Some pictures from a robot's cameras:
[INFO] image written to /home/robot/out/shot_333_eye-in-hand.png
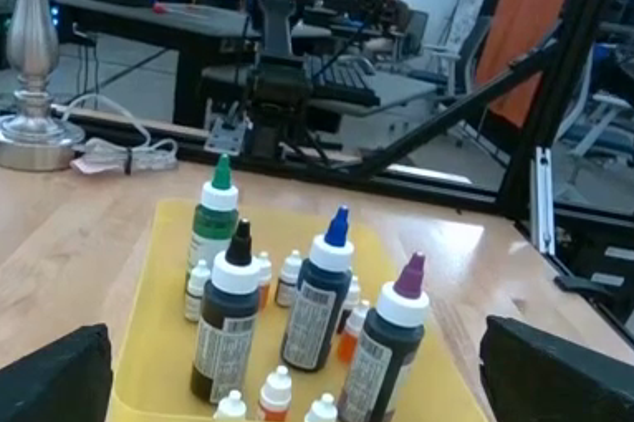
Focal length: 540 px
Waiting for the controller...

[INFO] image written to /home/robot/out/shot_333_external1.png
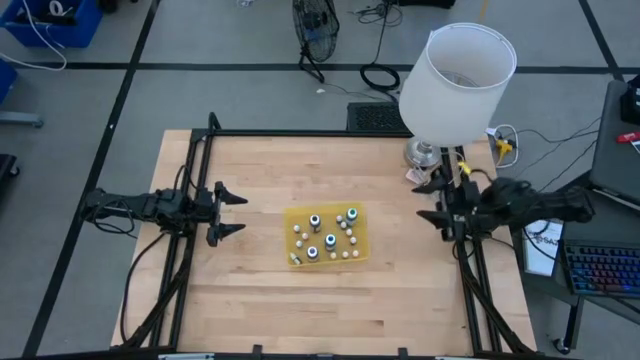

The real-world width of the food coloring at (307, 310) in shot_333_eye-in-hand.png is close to 3.5 centimeters.
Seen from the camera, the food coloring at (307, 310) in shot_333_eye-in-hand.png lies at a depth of 35.7 centimeters.
